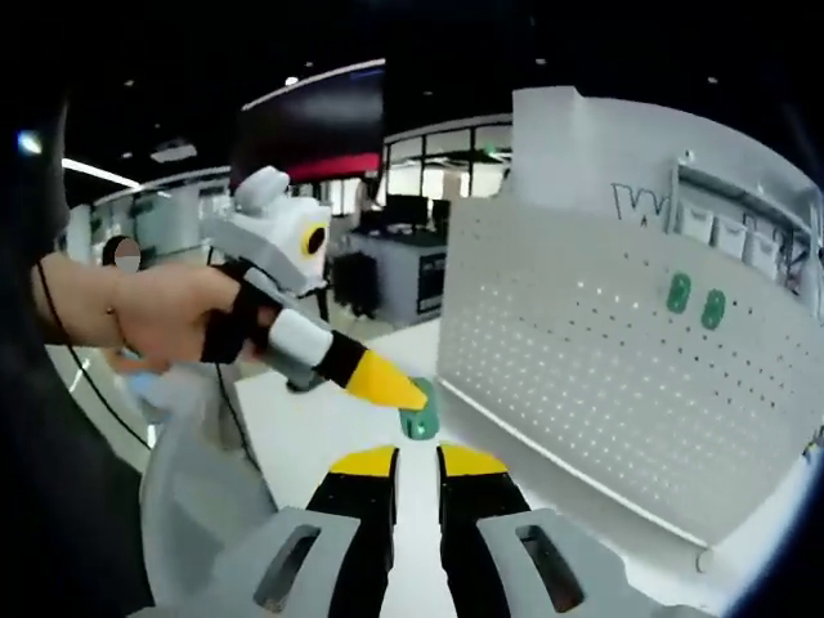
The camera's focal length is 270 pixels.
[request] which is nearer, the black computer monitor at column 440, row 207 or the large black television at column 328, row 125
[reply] the large black television
